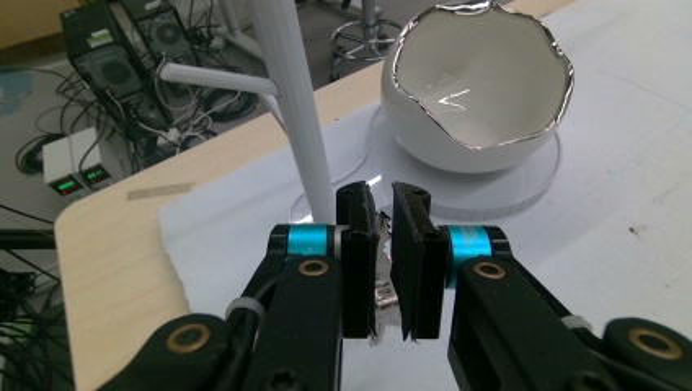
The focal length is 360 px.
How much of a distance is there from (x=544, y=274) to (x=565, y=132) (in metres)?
0.156

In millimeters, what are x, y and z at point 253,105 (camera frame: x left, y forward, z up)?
(379, 1451, 372)

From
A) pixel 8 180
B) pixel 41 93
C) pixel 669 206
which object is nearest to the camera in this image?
pixel 669 206

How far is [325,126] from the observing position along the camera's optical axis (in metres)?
0.358

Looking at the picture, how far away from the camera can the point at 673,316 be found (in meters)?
0.225

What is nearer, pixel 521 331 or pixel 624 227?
pixel 521 331

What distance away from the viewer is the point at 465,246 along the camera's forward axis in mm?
81

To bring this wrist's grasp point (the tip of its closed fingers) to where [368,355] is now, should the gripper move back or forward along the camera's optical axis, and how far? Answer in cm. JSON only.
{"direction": "forward", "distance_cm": 11.2}

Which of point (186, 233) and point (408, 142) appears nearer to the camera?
point (408, 142)

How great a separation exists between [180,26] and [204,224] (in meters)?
1.361

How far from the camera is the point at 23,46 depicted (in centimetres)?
181.4

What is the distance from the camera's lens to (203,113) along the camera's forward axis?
4.641 feet

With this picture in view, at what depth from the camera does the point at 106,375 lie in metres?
0.248

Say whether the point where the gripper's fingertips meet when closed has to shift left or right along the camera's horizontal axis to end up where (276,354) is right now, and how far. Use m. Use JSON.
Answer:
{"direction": "left", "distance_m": 0.019}

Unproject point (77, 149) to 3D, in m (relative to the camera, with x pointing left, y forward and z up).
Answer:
(0.867, 1.132, 0.150)

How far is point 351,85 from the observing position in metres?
0.432

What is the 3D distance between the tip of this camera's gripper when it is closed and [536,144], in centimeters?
18.2

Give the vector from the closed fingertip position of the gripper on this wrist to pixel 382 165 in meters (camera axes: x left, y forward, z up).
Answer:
(-0.022, 0.193, 0.034)

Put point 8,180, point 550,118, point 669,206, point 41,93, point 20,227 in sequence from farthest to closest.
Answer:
point 41,93 > point 8,180 > point 20,227 > point 669,206 > point 550,118

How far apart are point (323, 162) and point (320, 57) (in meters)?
1.524

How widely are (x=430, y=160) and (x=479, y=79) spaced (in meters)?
0.105

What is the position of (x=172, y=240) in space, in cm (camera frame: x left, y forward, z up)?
(14.4, 29.2, -3.7)

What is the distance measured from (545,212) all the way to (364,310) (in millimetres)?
251

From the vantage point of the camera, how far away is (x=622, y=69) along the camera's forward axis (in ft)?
1.244

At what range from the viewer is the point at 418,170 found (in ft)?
0.981

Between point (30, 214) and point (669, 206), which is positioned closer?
point (669, 206)

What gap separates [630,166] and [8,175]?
72.98 inches
